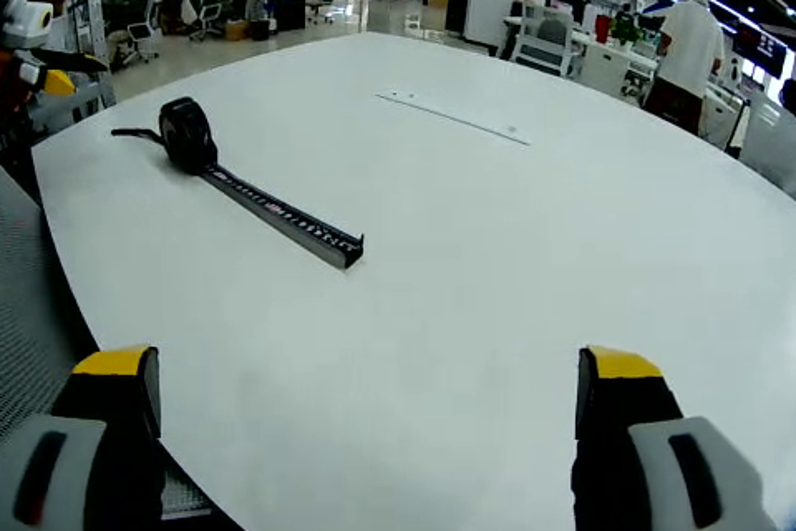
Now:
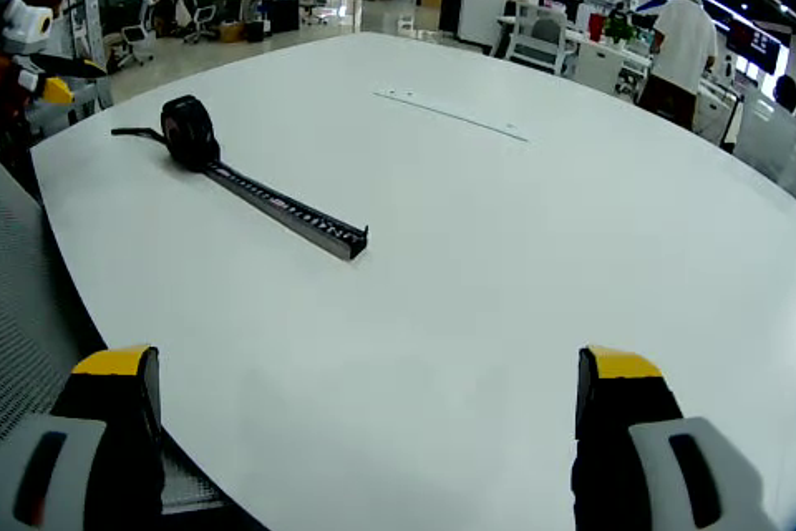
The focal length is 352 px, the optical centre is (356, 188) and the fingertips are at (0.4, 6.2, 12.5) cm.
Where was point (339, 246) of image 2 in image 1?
[334, 254]
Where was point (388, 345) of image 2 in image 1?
[382, 356]
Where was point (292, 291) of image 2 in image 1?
[286, 299]
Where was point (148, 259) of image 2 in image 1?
[144, 264]
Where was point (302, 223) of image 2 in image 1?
[298, 229]
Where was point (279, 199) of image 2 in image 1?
[275, 205]
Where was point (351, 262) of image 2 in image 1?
[346, 271]
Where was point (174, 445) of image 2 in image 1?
[165, 453]
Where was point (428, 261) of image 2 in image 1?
[426, 269]
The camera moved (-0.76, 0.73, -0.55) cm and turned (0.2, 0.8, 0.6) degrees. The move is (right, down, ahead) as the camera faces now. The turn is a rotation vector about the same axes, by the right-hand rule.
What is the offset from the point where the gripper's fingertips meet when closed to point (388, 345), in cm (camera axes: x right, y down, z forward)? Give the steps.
In image 1: (382, 356)
Lens distortion: too large to triangulate
Depth by eye ≈ 24.1 cm
Right of the camera ≈ 2.4 cm
Down from the camera ≈ 11.6 cm
From the fingertips = (right, down, depth) - fingertips = (2.4, 11.6, 24.1) - (0.4, 6.2, 12.5) = (2.0, 5.4, 11.6) cm
Between the fingers? no
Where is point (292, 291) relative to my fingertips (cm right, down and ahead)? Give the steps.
In image 1: (286, 299)
Lens distortion: too large to triangulate
Depth by eye ≈ 27.9 cm
Right of the camera ≈ -5.3 cm
Down from the camera ≈ 8.4 cm
From the fingertips = (right, down, depth) - fingertips = (-5.3, 8.4, 27.9) - (0.4, 6.2, 12.5) = (-5.7, 2.2, 15.4) cm
Between the fingers? no
